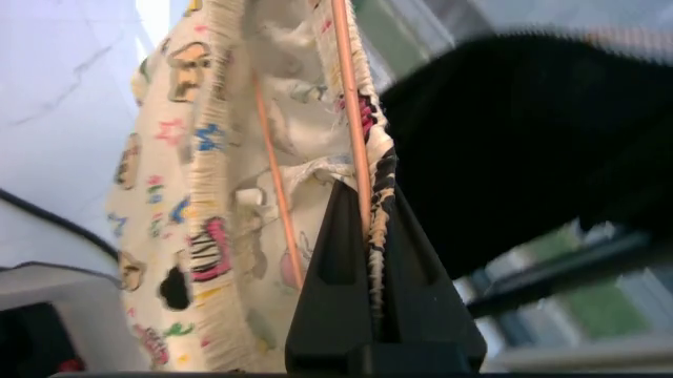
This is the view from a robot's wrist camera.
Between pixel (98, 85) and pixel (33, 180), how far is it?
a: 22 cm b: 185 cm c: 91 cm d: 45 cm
d
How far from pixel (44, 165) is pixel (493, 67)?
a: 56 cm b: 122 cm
b
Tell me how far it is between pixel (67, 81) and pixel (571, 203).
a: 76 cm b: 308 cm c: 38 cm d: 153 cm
d
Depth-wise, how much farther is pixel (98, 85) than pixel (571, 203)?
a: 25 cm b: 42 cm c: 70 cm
c
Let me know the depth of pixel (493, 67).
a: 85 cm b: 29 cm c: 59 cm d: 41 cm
d
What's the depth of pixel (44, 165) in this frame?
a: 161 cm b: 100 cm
b
